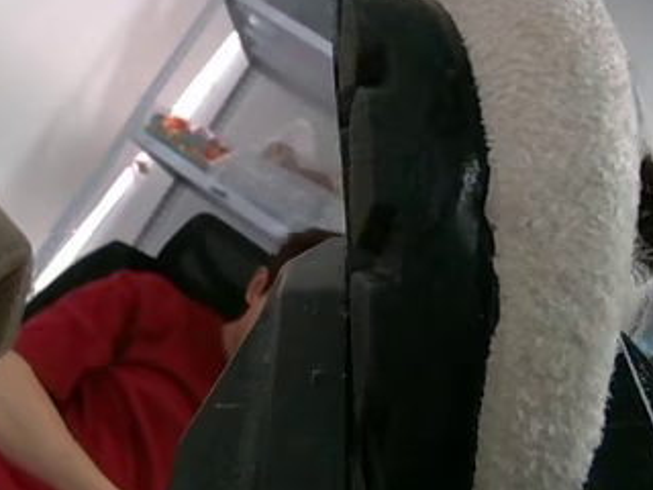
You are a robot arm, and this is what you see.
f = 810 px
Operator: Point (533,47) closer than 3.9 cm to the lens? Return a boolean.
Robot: False
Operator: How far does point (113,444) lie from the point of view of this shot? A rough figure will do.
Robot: 106 cm
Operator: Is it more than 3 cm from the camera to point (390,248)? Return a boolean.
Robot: True
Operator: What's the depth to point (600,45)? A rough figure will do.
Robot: 6 cm
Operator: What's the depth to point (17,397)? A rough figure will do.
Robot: 102 cm
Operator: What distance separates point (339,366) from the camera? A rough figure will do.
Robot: 7 cm
